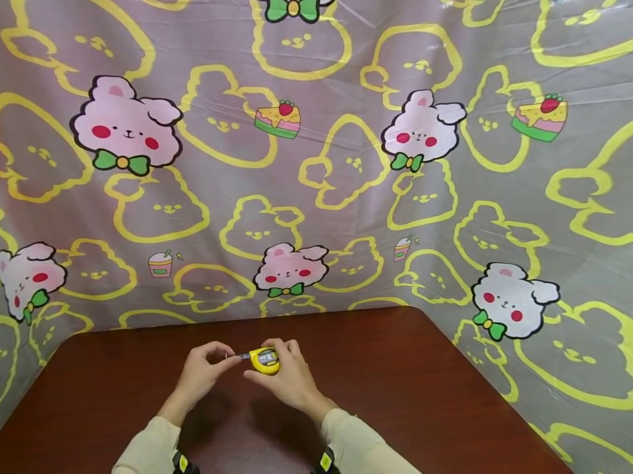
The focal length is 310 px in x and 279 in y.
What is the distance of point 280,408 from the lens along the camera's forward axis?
2.166ft

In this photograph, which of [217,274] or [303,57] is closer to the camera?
[303,57]

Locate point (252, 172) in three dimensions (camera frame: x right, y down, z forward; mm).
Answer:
(-133, -150, 636)

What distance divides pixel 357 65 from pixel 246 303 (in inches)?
26.24

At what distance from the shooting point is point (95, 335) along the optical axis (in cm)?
77.5

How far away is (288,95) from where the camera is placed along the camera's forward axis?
1.906 feet

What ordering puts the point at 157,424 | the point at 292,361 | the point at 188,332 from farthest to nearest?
1. the point at 188,332
2. the point at 292,361
3. the point at 157,424

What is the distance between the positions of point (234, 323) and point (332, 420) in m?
0.489

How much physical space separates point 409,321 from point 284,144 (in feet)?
2.168

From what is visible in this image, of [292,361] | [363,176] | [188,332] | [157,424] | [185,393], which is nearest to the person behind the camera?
[157,424]

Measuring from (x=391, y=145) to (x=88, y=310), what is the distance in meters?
0.861

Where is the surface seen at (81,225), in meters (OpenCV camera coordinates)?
(-0.498, -0.027, 0.604)

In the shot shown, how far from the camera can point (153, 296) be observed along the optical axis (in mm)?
742

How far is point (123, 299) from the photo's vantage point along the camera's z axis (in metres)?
0.729

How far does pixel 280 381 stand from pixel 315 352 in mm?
311

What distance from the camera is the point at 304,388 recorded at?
518 millimetres

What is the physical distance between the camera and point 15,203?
560 mm

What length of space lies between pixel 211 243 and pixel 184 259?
3.36 inches

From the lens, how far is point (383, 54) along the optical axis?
0.668 meters

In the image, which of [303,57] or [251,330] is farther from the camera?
[251,330]

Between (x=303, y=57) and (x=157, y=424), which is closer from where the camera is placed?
(x=157, y=424)

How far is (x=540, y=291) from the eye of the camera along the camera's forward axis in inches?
25.26

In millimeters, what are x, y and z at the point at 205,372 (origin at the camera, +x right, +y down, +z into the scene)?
(-193, 263, 520)
